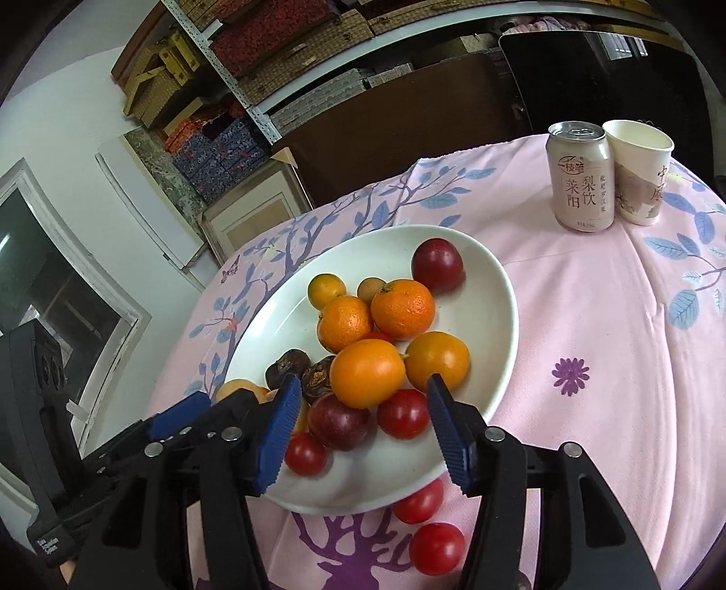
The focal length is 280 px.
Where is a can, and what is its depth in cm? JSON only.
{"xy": [578, 150], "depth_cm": 13.9}
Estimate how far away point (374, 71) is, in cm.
75.0
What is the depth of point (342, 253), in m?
0.293
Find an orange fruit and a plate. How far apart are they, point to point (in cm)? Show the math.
Orange fruit: at (369, 371), depth: about 14.6 cm
Plate: at (381, 472), depth: about 14.5 cm
Difference across the image: about 6.3 cm
Depth difference = 14.6 - 14.5 = 0.1 cm
Straight-line distance = sqrt(difference across the image^2 + depth difference^2) = sqrt(6.3^2 + 0.1^2) = 6.3 cm
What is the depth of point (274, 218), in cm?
109.9
